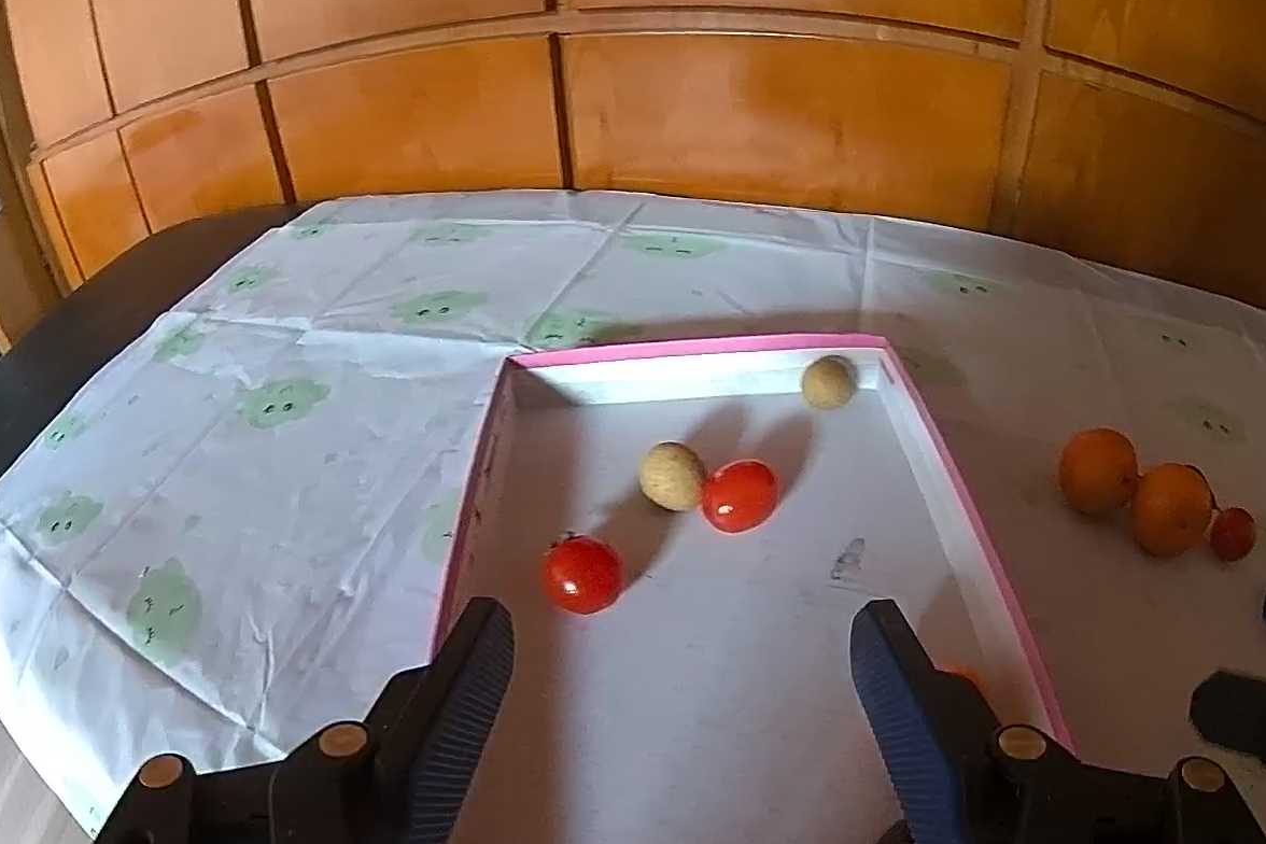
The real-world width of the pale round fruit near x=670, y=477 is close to 1.0in.
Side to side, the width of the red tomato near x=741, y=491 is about 1.2in.
